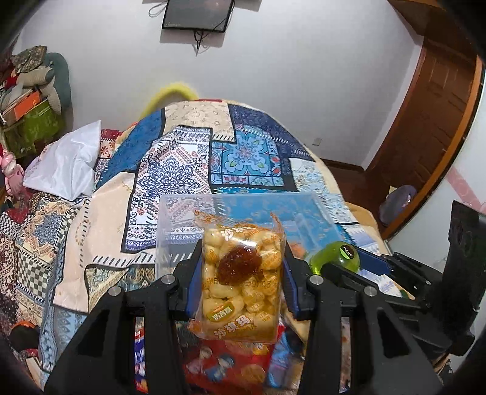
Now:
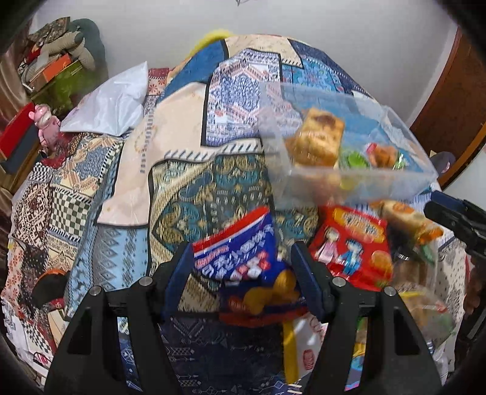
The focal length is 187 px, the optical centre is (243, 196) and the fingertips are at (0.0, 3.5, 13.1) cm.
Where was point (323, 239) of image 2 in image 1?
[195, 355]
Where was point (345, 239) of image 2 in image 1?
[216, 356]
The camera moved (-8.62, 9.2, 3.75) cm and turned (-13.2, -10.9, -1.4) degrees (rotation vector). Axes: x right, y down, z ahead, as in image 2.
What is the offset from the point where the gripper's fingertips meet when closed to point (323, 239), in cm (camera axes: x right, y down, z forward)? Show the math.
Match in image 1: (195, 355)
Lens distortion: too large to triangulate
Estimated depth ~ 13.6 cm
Right of the camera ~ 6.3 cm
Down from the camera ~ 3.5 cm
From the fingertips = (right, down, depth) - fingertips = (6.3, 3.5, 13.6) - (0.0, 3.5, 13.1) = (6.3, 0.0, 0.5) cm
Would closing now pinch that exact spot? no
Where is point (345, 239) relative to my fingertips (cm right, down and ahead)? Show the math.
Match in image 1: (216, 356)
Lens distortion: too large to triangulate
Estimated depth ~ 13.7 cm
Right of the camera ~ 8.5 cm
Down from the camera ~ 3.7 cm
From the fingertips = (right, down, depth) - fingertips = (8.5, 3.7, 13.7) - (0.0, 3.5, 13.1) = (8.5, 0.2, 0.6) cm
Would closing now pinch that exact spot? no
